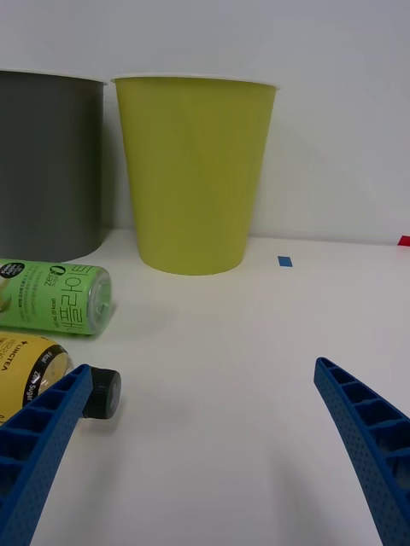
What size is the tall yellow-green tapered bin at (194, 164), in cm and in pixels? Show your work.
Physical size ≈ 22.6 cm
Edge pixels: (189, 274), (195, 76)
Size in the image = √((195 - 189)² + (274 - 76)²) = 198 px
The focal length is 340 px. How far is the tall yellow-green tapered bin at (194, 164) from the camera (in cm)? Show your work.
Depth = focal length × physical size / size in the image = 340 × 22.6 / 198 = 38.8 cm
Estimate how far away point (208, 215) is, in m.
0.41
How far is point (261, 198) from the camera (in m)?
0.56
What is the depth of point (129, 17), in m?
0.46
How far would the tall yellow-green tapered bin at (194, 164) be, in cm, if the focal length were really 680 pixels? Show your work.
Depth = focal length × physical size / size in the image = 680 × 22.6 / 198 = 77.6 cm
